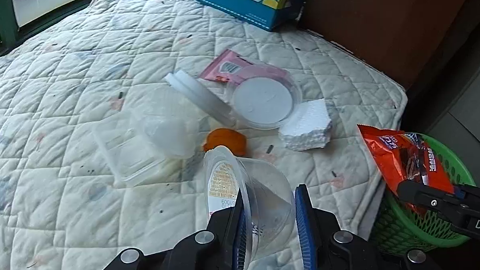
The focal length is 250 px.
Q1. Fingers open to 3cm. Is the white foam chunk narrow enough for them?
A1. No

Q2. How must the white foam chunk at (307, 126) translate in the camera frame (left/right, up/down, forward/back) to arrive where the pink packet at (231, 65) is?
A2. 10.3cm left, 9.1cm up and 5.9cm forward

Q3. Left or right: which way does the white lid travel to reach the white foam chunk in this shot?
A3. Right

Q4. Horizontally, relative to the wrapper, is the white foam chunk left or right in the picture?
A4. Left

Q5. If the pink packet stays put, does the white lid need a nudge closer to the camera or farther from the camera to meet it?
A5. Farther

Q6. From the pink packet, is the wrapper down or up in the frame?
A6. Down

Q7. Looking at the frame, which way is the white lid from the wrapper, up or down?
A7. Up

